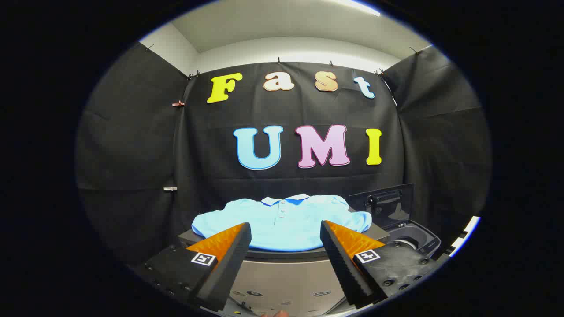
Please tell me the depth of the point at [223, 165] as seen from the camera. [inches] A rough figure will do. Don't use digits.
thirty-six inches

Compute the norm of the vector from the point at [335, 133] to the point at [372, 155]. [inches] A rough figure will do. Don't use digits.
thirteen inches

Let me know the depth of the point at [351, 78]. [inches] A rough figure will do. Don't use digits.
thirty-eight inches

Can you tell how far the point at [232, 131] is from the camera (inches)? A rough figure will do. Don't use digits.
thirty-six inches

